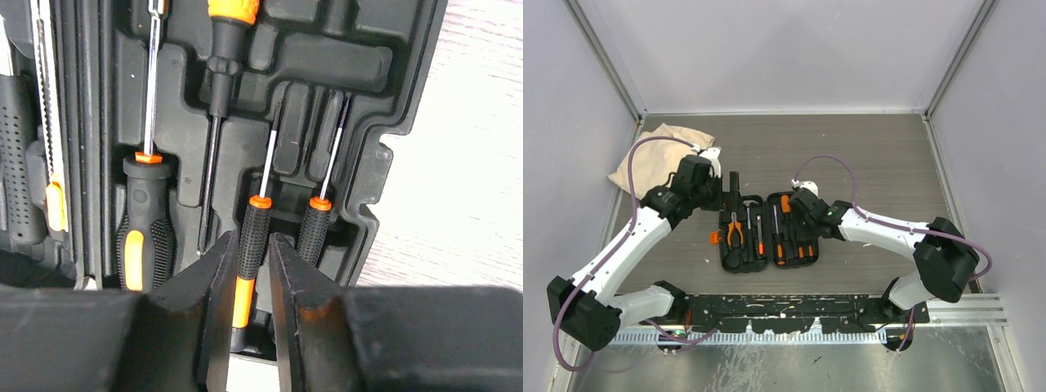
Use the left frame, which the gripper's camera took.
Query: Along the approach axis only, how far from the fingertips to the slim screwdriver at (251, 233)?
Result: 0.5 inches
